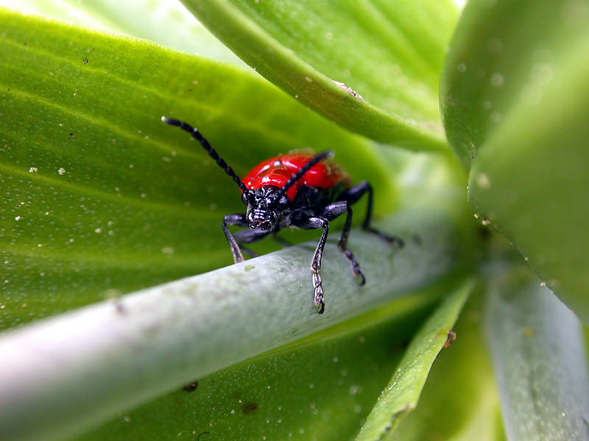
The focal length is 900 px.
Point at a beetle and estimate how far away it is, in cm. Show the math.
Position in the image: (294, 202)
Opposite edges: (161, 118), (402, 246)
Size in the image = √((402 − 161)² + (246 − 118)²) = 273 px
Physical size ≈ 1.1 cm
Depth = focal length × physical size / size in the image = 900 × 1.1 / 273 = 3.6 cm
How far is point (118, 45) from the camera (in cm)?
2.7
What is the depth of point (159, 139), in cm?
2.9
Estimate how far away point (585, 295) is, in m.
0.023
